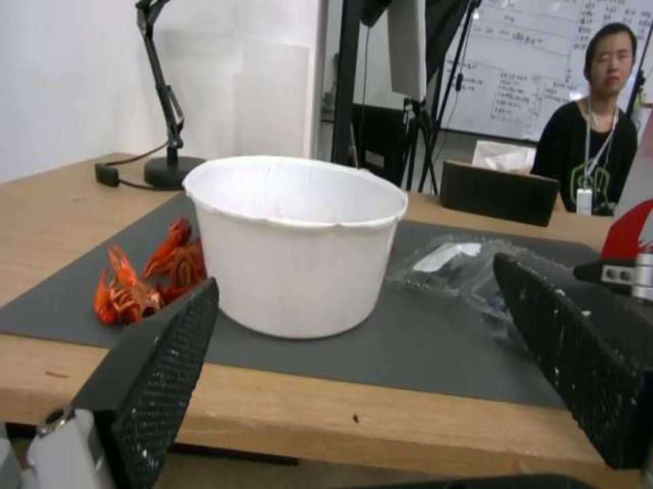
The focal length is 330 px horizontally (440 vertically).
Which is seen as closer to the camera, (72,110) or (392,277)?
(392,277)

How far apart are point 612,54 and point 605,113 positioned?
23.2 centimetres

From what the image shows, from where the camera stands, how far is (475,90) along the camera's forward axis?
2.442 metres

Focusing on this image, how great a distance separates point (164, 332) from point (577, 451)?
0.278m

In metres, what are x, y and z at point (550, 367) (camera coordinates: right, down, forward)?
(0.062, 0.025, 0.091)

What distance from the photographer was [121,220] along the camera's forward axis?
1.602 ft

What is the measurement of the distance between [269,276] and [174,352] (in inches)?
7.20

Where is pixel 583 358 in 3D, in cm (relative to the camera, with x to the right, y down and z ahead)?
(6.2, 2.0, 7.9)

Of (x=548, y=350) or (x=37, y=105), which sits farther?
(x=37, y=105)

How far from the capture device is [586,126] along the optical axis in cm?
174.7

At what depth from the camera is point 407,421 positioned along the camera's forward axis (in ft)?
0.783

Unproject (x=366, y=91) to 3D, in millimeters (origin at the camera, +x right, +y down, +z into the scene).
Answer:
(313, -913, 2560)

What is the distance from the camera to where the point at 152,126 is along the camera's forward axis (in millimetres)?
829

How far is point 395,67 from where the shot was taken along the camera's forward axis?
1517 mm

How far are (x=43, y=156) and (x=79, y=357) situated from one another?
83.7cm

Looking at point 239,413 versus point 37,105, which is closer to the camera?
point 239,413

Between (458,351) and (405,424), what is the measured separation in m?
0.104

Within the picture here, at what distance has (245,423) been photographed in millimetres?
226

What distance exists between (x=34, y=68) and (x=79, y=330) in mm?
811

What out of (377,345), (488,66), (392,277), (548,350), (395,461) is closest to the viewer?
(548,350)

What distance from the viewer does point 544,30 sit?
231.2 cm

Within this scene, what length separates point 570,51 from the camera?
2346 mm

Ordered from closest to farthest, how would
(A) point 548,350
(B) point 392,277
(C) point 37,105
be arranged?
(A) point 548,350 < (B) point 392,277 < (C) point 37,105
